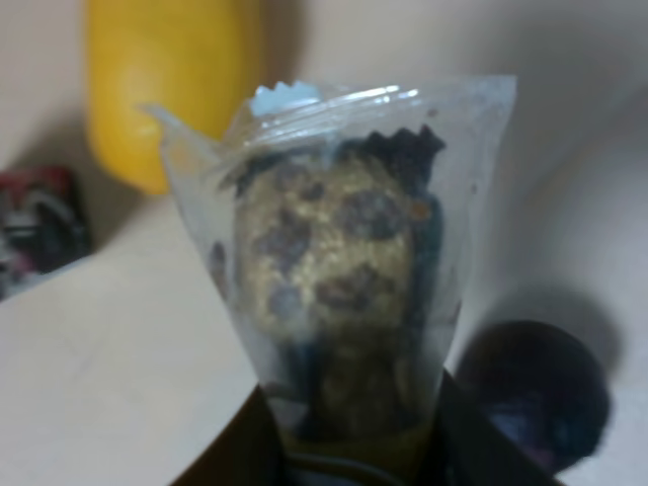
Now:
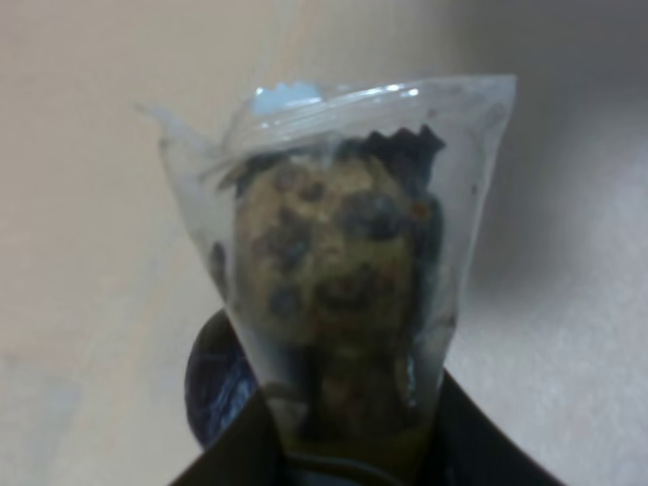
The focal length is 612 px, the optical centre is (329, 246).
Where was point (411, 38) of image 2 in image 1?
out of view
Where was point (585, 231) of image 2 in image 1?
out of view
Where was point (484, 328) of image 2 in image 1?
out of view
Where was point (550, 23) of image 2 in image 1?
out of view
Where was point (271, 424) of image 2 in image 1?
on the gripper
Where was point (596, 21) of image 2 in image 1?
out of view
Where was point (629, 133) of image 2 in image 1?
out of view
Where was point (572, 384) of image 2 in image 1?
out of view
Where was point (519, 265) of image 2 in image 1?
out of view
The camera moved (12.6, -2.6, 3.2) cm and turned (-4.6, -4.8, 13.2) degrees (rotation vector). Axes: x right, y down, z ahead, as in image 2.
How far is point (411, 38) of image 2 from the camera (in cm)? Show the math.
Same point in image 1: out of view, so can't triangulate
Depth by eye ≈ 19.8 cm
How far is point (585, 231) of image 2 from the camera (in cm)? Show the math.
Same point in image 1: out of view, so can't triangulate
Depth by eye ≈ 21.3 cm
